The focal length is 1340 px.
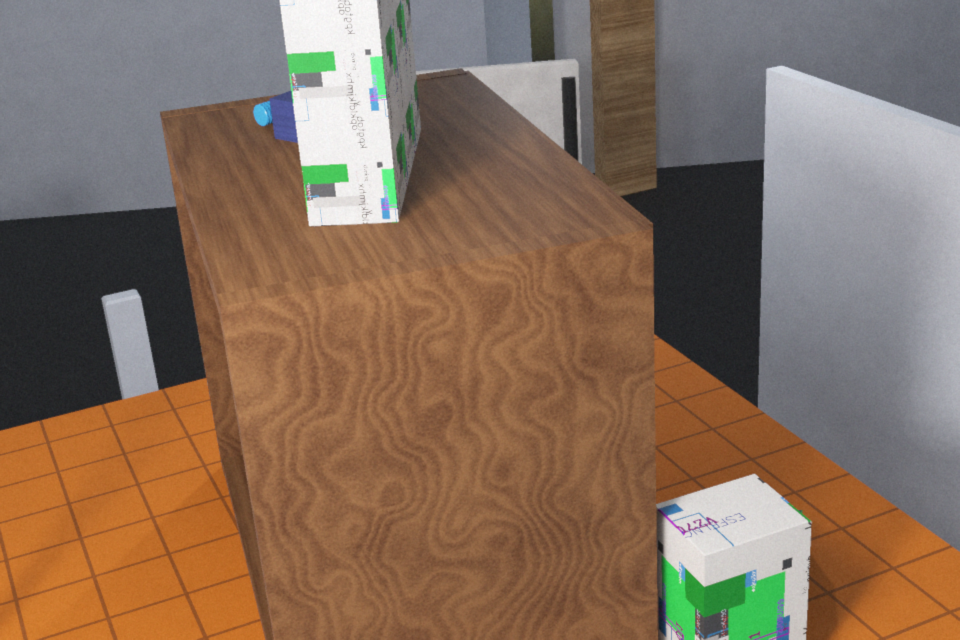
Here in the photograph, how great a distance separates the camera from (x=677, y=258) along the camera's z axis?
381.7cm

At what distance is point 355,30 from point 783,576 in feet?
1.36

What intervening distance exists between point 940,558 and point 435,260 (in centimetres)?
47.9

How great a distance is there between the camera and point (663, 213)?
413.7cm

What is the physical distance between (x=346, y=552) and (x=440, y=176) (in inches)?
9.46

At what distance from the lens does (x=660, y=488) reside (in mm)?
1071

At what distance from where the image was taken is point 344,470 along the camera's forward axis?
74.1 centimetres

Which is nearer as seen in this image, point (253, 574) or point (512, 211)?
point (512, 211)

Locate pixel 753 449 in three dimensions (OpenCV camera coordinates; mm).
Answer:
(227, 108, 1115)

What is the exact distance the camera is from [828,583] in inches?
37.31

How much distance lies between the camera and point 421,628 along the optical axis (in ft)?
2.62

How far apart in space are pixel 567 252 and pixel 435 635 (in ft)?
0.82

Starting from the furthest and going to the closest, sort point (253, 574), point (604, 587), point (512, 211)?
point (253, 574) → point (604, 587) → point (512, 211)

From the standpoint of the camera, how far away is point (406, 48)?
85.7 cm

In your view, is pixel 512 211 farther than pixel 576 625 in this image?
No

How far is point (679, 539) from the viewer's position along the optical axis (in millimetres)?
818

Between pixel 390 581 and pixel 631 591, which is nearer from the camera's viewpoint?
pixel 390 581

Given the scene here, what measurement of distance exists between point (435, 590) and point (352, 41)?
0.32 m

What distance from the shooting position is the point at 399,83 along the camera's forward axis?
2.652 ft

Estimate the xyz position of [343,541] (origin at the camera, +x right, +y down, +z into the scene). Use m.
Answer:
(-0.077, 0.125, 0.759)

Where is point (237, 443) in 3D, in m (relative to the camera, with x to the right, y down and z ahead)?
(-0.203, 0.104, 1.125)

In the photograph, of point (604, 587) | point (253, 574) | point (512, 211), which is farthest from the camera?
point (253, 574)

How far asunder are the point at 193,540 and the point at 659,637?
1.257 feet
